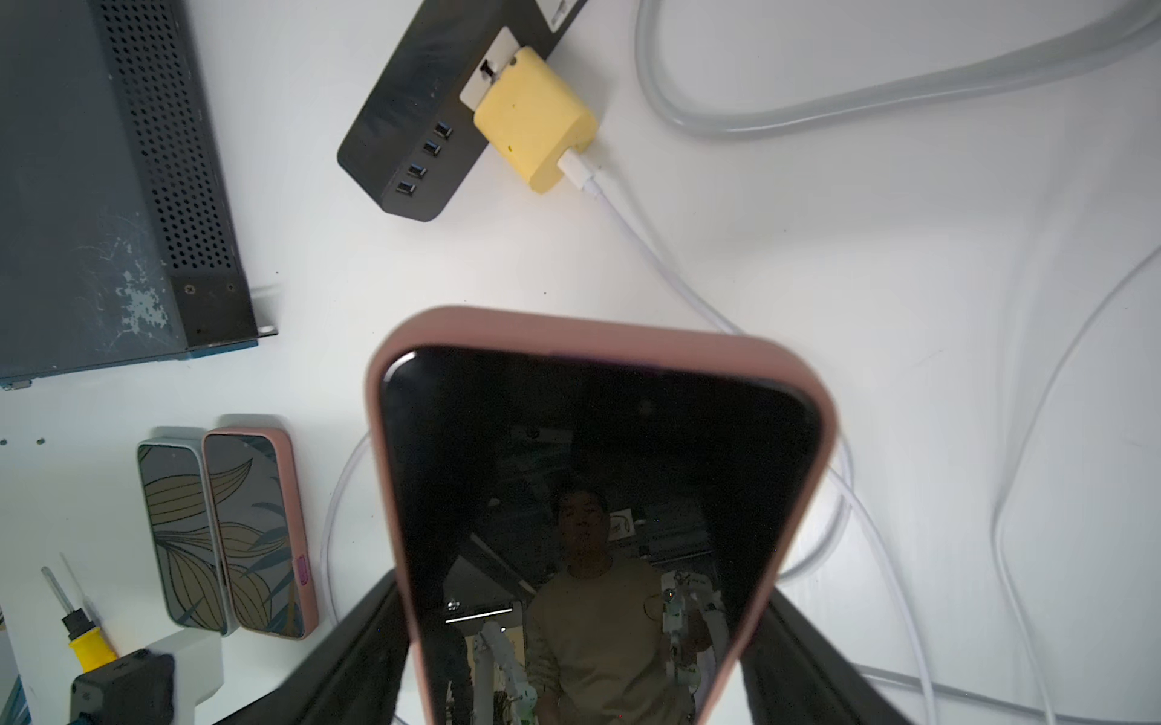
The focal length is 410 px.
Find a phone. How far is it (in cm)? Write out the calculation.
Pixel: (248, 454)
Opposite edges: (244, 428), (277, 635)
Size in the image = √((277 - 244)² + (635 - 428)²) = 210 px
Real size ≈ 14.9 cm
Depth = focal length × real size / size in the image = 410 × 14.9 / 210 = 29.1 cm
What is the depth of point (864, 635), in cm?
20.4
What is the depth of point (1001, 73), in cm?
16.3
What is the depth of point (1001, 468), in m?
0.18
